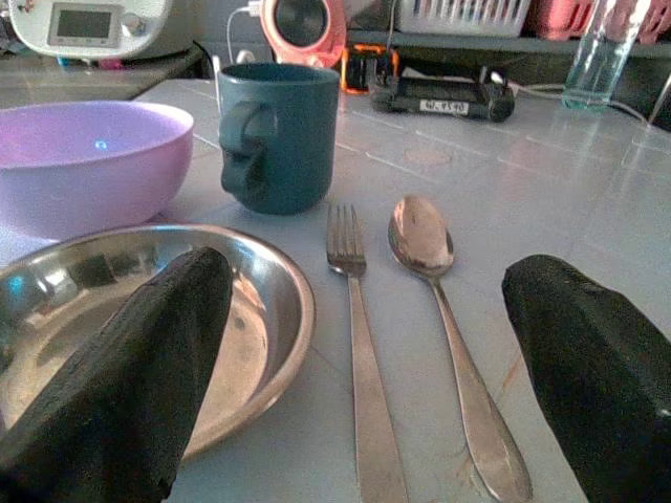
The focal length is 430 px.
Q1. For the log: distance between the fork at (362,347) and the spot at pixel (170,234) in centimetres? Answer in a sentence.
A1. The Euclidean distance from the fork at (362,347) to the spot at pixel (170,234) measures 11.3cm.

Q2. Which is nearer to us in this shot, the spot at pixel (170,234) or the spot at pixel (5,271)? Answer in a sentence.
A2. Between the spot at pixel (170,234) and the spot at pixel (5,271), the one that comes first in depth is the spot at pixel (5,271).

Q3. ok so the spot at pixel (434,333) and the spot at pixel (560,127), which one is further away from the camera in this shot
Answer in a sentence.
A3. Between the spot at pixel (434,333) and the spot at pixel (560,127), the greater distance from the camera belongs to the spot at pixel (560,127).

Q4. how far behind the spot at pixel (171,320), depth-wise, is the spot at pixel (160,30) in centimetres? Answer in a sentence.
A4. The offset in depth of the spot at pixel (160,30) relative to the spot at pixel (171,320) is 65.7cm.

Q5. Using depth, how far is the spot at pixel (434,333) from the spot at pixel (5,271) in centimetres? Answer in a sentence.
A5. The distance separating the spot at pixel (434,333) and the spot at pixel (5,271) is roughly 19.3cm.

Q6. How far into the scene is the fork at (362,347), counting from the camera in centimetres? Answer in a sentence.
A6. In this image, the depth of the fork at (362,347) is roughly 19.2cm.

